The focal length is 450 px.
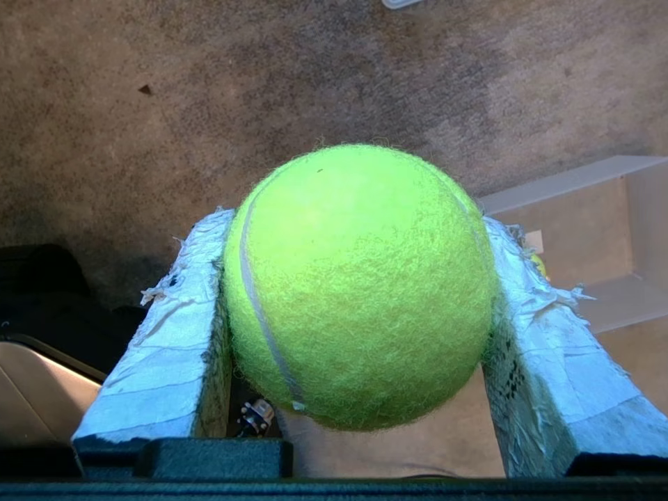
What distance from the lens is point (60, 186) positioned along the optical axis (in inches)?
20.16

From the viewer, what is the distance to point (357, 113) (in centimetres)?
49.6

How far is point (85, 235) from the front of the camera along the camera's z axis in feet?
1.749

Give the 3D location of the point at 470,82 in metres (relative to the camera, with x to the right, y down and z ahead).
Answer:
(0.146, -0.180, 0.488)

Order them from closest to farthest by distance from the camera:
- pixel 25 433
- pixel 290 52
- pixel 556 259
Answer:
pixel 25 433
pixel 290 52
pixel 556 259

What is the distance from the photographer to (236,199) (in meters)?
0.526

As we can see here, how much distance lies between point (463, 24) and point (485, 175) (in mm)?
162

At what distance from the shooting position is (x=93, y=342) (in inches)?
13.92

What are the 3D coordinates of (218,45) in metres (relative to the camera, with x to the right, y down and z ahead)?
(-0.122, -0.216, 0.467)

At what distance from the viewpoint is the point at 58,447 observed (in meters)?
0.346

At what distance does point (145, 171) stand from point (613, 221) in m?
0.557

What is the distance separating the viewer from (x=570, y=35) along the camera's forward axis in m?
0.477

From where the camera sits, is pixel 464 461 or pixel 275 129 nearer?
pixel 275 129

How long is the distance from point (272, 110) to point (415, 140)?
162 mm

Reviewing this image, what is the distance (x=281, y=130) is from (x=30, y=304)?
0.296 m

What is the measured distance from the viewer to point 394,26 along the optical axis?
46.8 centimetres

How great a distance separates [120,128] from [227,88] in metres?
0.130

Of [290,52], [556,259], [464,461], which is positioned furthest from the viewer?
[464,461]

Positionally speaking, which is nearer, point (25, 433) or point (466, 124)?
point (25, 433)

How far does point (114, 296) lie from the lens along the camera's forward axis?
563 millimetres

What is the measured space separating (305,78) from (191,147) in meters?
0.149

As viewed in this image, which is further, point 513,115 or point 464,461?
point 464,461

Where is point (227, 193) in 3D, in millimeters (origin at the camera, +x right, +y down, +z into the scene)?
(-125, -67, 521)
